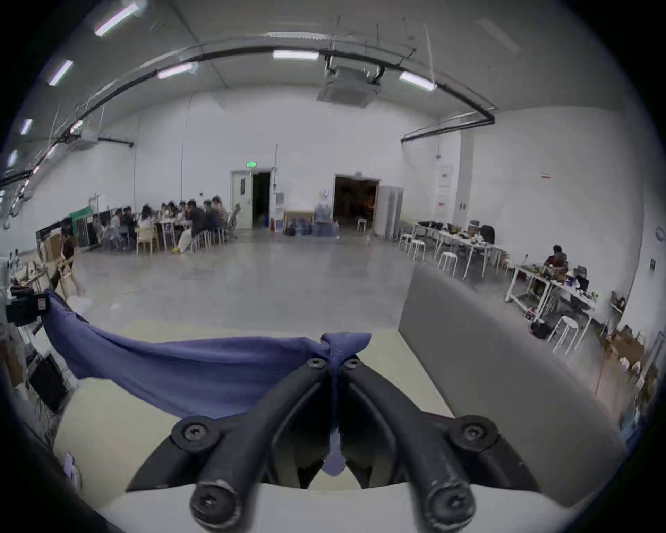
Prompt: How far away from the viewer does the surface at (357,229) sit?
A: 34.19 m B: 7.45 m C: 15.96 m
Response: B

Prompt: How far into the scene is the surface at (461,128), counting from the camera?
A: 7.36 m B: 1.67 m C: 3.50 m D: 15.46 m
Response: C

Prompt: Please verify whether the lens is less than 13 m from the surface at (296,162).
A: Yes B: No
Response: A

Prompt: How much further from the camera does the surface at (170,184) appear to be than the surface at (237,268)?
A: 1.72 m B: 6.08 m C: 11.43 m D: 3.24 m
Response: A

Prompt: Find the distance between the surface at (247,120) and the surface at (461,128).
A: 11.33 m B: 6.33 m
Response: B

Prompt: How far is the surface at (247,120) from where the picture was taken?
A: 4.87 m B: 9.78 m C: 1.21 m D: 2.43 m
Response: A

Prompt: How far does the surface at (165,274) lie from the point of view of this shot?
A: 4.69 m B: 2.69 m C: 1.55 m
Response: B

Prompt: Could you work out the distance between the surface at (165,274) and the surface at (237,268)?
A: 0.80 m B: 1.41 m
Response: B

